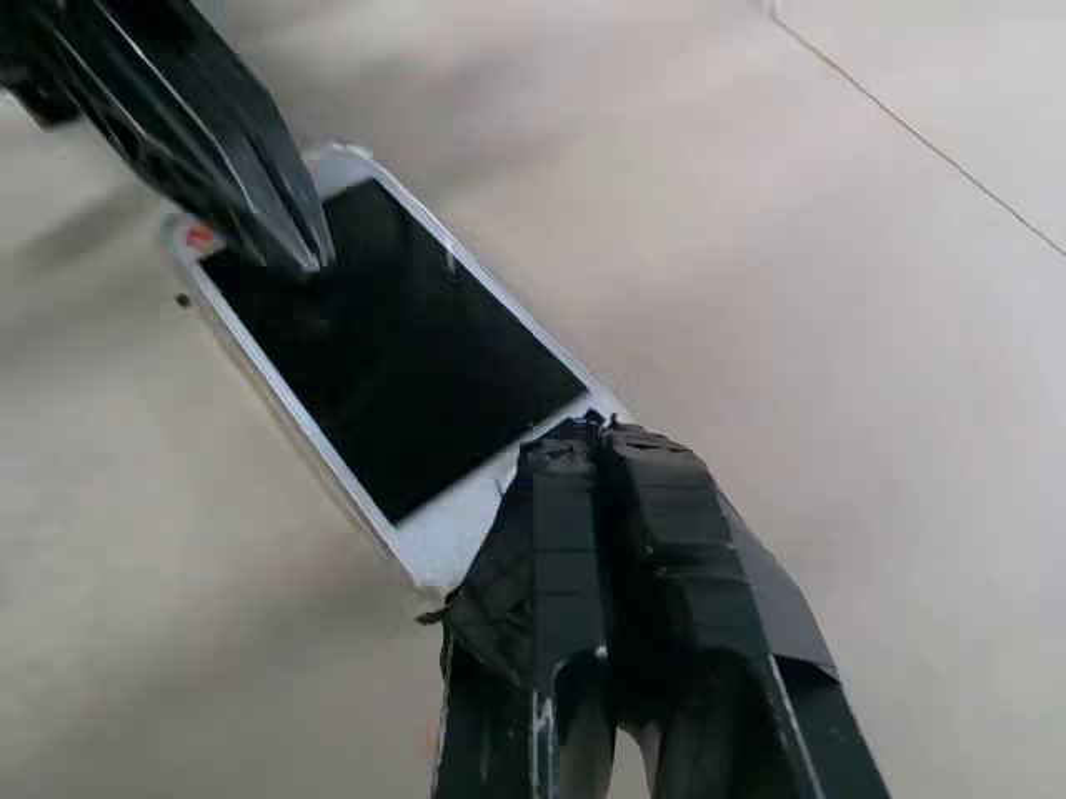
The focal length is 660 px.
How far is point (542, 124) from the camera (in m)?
0.181
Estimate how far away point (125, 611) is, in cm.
11.7
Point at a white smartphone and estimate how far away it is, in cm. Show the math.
Pixel: (408, 375)
Opposite edges: (288, 429), (467, 252)
Span in the image = √((467 − 288)² + (429 − 252)²) = 252 px
True span ≈ 5.8 cm
Depth = focal length × true span ÷ span in the image = 660 × 5.8 ÷ 252 = 15.2 cm
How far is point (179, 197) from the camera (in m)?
0.138
